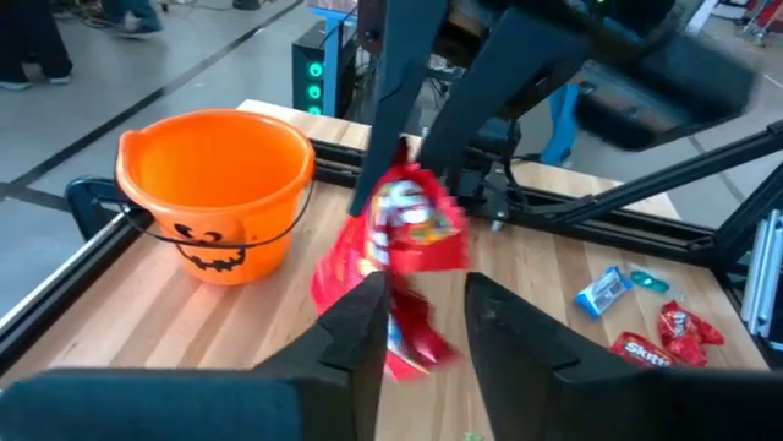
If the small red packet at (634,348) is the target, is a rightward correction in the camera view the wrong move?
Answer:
no
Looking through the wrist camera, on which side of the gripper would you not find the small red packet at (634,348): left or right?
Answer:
left
